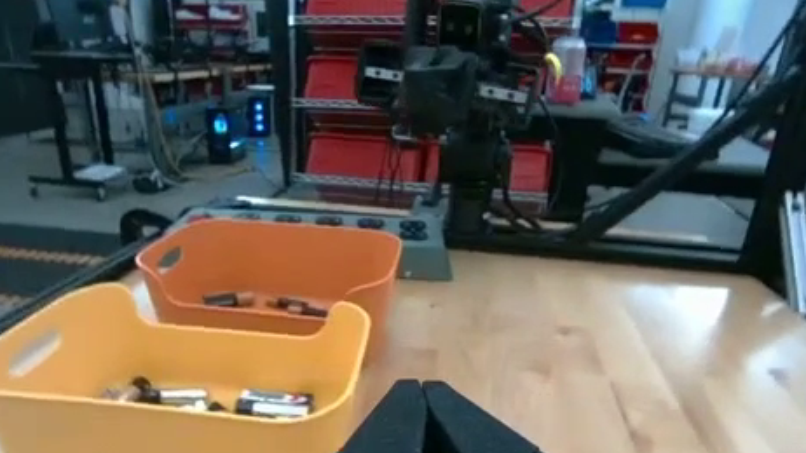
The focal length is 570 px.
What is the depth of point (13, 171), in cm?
478.4
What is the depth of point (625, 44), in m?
4.710
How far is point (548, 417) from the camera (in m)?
0.401
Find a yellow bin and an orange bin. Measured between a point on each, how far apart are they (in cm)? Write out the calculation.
Yellow bin: at (98, 450), depth ≈ 28.0 cm
Orange bin: at (320, 263), depth ≈ 54.4 cm
Difference in the image plane ≈ 14.2 cm
Depth difference = 54.4 − 28.0 = 26.4 cm
Distance = √(difference in the image plane² + depth difference²) = √(14.2² + 26.4²) = 30.0 cm
